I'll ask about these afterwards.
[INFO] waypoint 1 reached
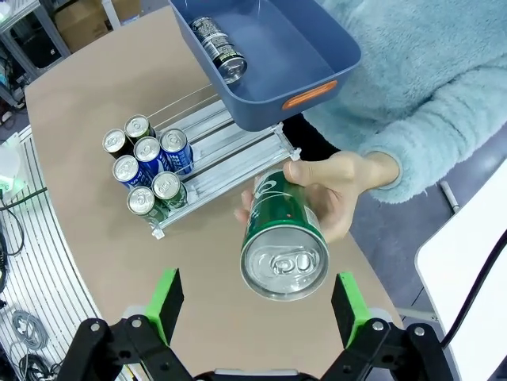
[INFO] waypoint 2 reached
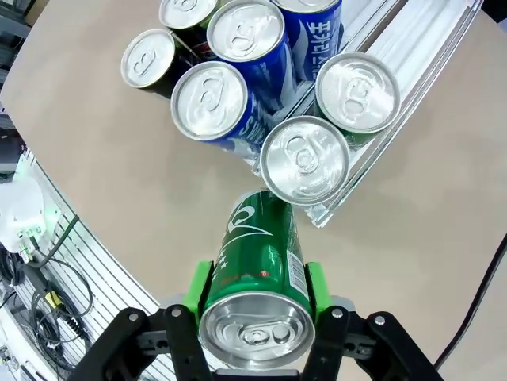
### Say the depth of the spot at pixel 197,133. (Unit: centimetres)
17.4

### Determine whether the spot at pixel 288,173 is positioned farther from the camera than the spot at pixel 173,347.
yes

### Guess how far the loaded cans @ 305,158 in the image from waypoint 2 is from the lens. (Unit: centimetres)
15.9

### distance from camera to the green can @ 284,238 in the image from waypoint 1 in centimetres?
17.1

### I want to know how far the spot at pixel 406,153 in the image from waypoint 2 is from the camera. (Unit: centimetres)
27.3

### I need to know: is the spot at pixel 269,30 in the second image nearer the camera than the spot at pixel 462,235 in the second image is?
yes

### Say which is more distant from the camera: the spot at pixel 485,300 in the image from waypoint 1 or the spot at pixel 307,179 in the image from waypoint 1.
spot at pixel 485,300 in the image from waypoint 1

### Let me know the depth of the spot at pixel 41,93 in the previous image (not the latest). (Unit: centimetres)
67.1

